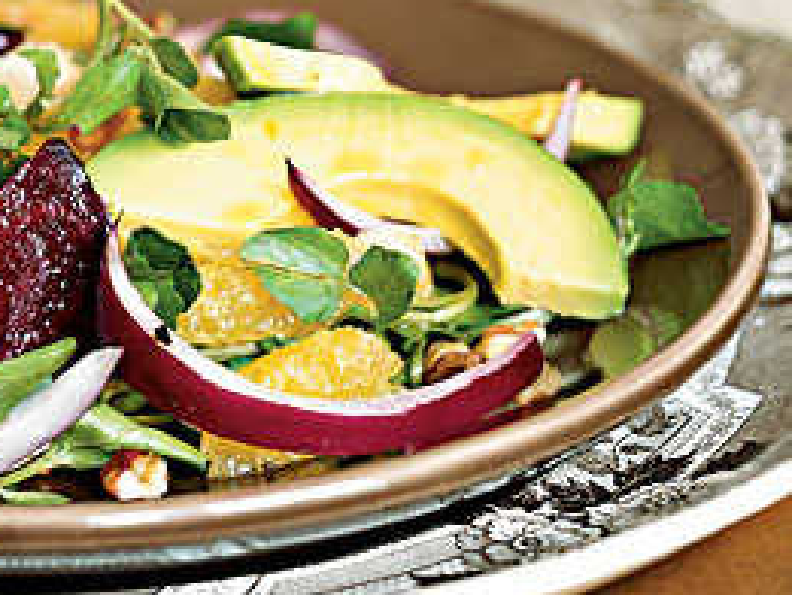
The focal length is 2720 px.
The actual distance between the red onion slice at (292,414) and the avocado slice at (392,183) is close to 0.06m.
